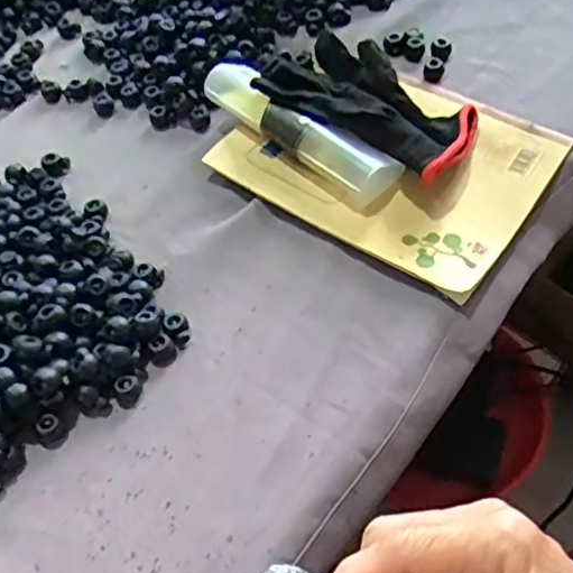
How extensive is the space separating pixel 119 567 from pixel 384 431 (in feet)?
0.49

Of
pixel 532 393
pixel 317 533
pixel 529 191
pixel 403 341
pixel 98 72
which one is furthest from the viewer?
pixel 532 393

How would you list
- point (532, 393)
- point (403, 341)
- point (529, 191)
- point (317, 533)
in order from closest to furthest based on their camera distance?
point (317, 533)
point (403, 341)
point (529, 191)
point (532, 393)

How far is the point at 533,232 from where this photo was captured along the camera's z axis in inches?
17.45

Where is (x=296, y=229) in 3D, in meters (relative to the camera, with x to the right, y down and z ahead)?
(0.007, -0.037, 0.467)

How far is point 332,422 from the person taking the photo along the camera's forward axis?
0.39 metres

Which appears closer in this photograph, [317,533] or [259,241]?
[317,533]

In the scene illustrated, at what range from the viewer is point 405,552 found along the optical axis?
9.84 inches

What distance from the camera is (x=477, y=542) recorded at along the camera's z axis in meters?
0.25

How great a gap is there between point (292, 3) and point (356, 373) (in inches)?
12.69

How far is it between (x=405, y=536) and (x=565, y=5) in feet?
1.50

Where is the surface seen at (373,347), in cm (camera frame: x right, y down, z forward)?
(5.1, 3.5, 41.1)

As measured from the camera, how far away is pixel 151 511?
1.209 feet

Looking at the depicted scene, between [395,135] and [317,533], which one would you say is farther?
[395,135]

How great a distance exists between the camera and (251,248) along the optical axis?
1.523ft

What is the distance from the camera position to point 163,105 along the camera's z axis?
54.5 cm

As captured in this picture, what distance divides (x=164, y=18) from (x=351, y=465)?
0.41m

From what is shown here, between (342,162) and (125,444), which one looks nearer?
(125,444)

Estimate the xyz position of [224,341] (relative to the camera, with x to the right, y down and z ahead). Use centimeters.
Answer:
(-3.7, 3.3, 42.6)

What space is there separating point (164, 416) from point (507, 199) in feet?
0.82

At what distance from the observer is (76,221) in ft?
1.56

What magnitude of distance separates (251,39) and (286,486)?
357mm

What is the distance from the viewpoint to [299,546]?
0.35m
